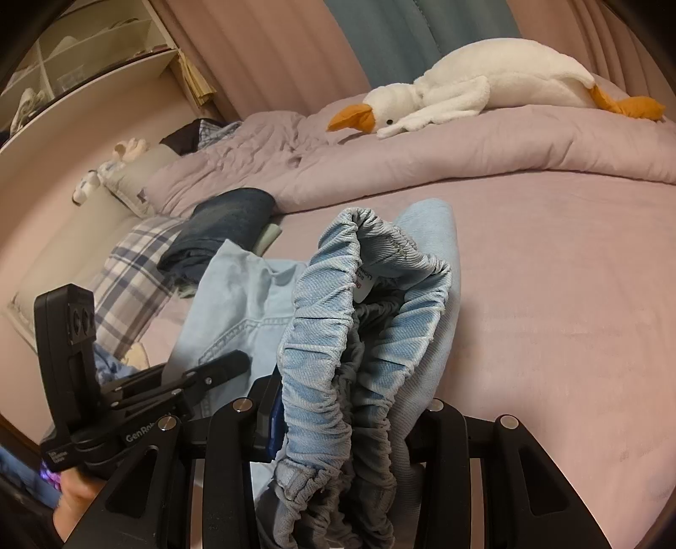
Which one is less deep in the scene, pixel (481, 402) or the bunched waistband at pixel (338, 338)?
the bunched waistband at pixel (338, 338)
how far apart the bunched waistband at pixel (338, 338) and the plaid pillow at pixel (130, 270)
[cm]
55.0cm
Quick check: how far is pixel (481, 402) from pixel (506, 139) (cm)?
38.1cm
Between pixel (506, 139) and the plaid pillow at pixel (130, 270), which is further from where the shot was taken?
the plaid pillow at pixel (130, 270)
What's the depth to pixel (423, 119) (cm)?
43.8cm
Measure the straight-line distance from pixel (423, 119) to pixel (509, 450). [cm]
55.1cm
